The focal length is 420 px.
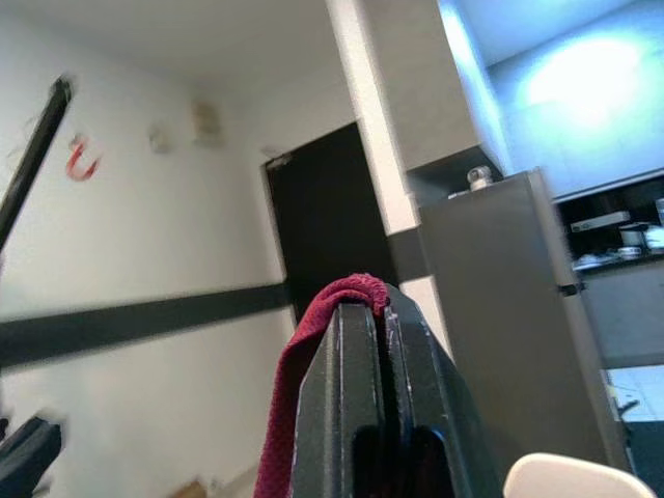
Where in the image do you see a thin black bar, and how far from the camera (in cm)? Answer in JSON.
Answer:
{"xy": [32, 156], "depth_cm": 116.5}

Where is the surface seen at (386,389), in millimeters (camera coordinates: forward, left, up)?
(72, -10, -25)

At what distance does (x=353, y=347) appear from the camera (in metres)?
0.078

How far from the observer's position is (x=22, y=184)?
115.1 cm

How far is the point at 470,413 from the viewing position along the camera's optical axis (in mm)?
66

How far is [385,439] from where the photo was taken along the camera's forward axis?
6.5cm

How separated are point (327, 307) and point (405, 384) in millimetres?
26

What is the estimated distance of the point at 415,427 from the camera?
65 mm

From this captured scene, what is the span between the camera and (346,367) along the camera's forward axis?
0.243ft

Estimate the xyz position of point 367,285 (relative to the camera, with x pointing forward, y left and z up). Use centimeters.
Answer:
(10.5, -0.9, -1.1)

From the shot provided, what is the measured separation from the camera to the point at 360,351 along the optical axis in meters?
0.078

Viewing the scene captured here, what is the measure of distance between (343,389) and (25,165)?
1406 millimetres

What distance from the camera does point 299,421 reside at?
7.1 cm

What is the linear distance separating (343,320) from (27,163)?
1393 millimetres
